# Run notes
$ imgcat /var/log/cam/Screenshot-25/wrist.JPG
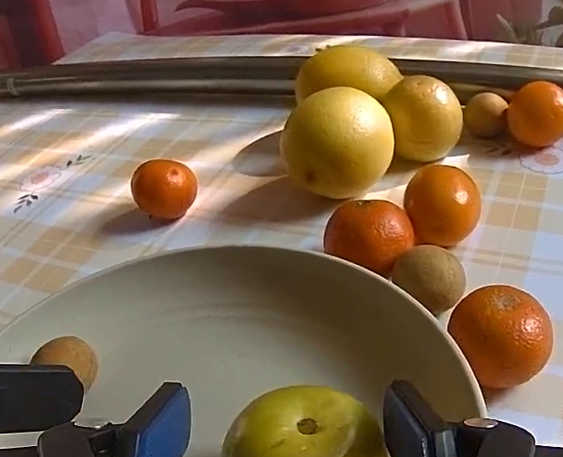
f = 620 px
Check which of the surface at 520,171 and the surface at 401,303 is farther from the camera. the surface at 520,171
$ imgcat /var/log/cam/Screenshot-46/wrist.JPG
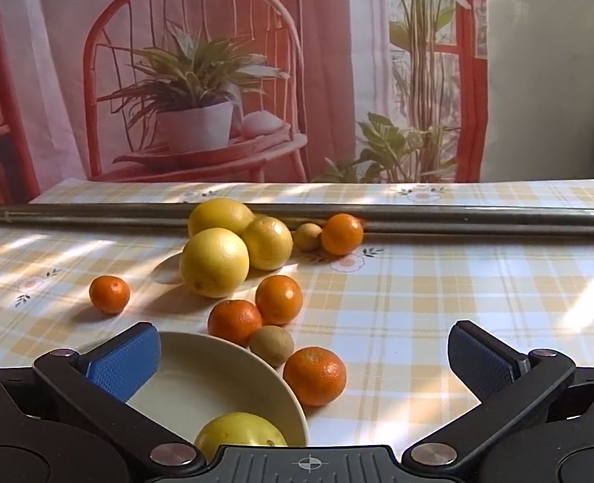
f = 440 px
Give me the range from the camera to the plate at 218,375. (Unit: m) about 0.260 m
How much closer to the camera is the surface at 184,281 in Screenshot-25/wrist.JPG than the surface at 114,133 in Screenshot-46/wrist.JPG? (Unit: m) 0.461 m
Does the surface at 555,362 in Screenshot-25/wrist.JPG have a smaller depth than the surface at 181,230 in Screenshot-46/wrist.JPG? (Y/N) Y
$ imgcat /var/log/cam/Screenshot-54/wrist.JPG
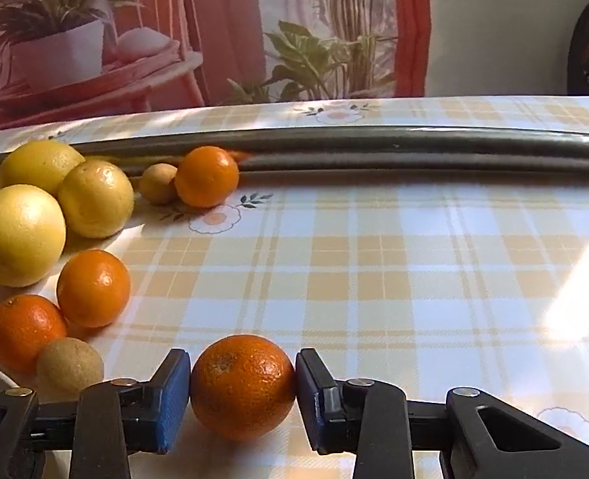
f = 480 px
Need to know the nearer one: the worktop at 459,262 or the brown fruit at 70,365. the brown fruit
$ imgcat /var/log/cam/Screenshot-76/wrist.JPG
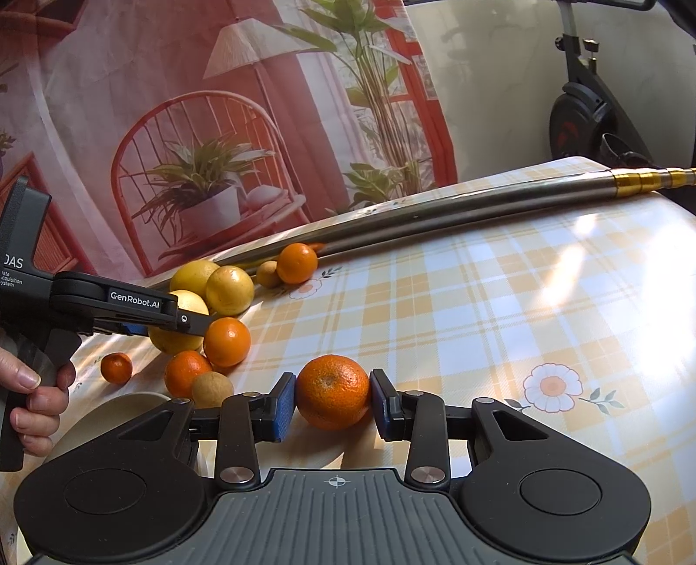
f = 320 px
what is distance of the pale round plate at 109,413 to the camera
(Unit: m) about 0.190 m
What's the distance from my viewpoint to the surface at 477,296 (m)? about 0.195 m
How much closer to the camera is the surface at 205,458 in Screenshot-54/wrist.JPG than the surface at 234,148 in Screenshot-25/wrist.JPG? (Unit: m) 0.225 m
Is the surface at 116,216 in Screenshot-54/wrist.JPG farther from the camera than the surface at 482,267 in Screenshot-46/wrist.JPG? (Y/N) N
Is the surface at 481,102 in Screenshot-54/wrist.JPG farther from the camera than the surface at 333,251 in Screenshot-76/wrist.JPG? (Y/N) Y
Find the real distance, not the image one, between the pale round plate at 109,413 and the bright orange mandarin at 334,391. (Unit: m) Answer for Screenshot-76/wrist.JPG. about 0.187 m
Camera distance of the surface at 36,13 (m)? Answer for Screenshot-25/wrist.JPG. about 0.679 m
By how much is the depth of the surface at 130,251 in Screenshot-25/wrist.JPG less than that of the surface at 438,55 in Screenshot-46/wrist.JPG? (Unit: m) 0.559 m
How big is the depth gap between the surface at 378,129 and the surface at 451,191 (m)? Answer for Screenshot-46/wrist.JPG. about 0.407 m
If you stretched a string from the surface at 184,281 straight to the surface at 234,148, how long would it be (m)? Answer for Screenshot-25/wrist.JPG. about 0.147 m
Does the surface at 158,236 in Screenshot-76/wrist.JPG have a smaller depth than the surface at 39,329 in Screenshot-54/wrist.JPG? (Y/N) N
